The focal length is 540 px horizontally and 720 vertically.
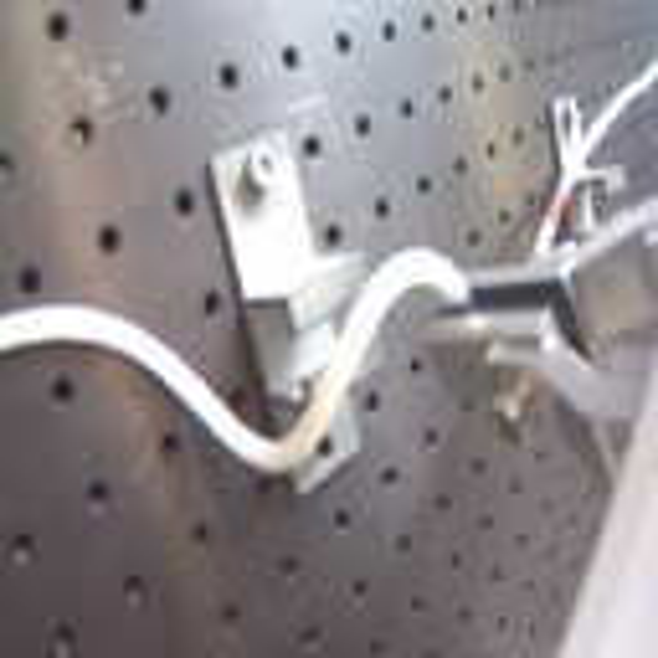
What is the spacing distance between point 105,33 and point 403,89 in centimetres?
11.5

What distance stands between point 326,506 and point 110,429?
0.079 m

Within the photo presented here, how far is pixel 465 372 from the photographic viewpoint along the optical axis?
0.415 feet

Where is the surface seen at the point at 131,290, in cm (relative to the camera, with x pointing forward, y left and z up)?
(14.5, 5.7, 0.9)

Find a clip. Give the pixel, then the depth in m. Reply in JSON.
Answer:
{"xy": [285, 259], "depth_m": 0.170}

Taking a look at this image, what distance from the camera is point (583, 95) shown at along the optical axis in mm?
294

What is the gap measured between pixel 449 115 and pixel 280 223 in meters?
0.094

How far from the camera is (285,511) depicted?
0.176 meters

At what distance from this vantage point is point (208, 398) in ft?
0.505

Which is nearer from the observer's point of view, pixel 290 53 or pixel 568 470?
pixel 290 53

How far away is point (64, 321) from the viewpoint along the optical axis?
0.130 meters

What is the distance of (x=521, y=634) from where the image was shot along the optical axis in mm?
268

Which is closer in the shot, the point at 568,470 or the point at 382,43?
the point at 382,43

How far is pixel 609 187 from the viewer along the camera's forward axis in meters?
0.259

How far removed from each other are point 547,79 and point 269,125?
179 millimetres

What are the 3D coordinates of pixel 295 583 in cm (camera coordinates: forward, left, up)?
(17.9, 1.3, -6.5)

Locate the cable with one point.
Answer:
(182,388)

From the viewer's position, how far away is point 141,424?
0.483 ft

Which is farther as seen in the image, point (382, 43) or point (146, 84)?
point (382, 43)
